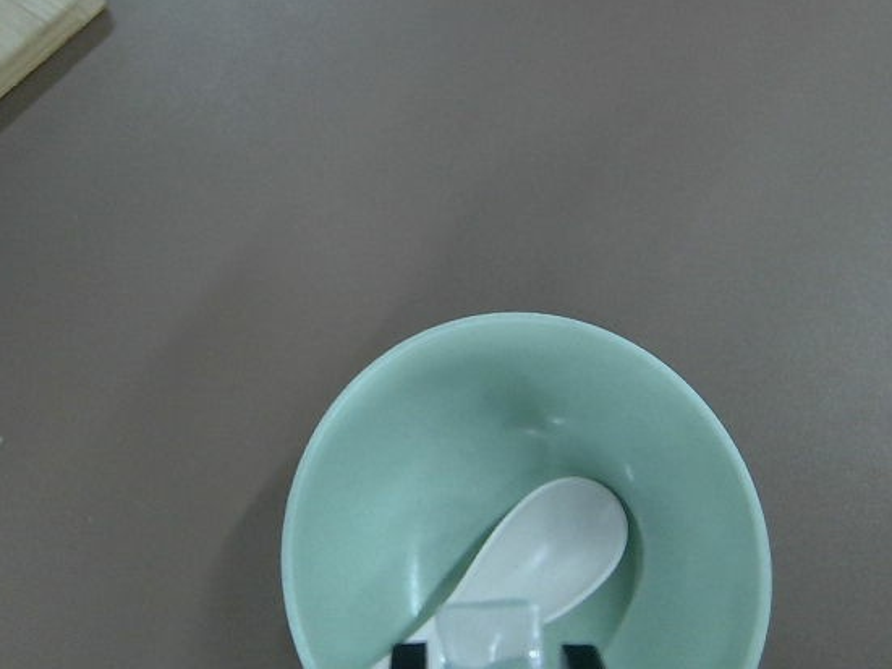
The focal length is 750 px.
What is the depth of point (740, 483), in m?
0.21
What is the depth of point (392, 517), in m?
0.25
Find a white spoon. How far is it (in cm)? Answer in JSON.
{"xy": [554, 548], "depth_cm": 24.8}
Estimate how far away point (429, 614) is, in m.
0.24
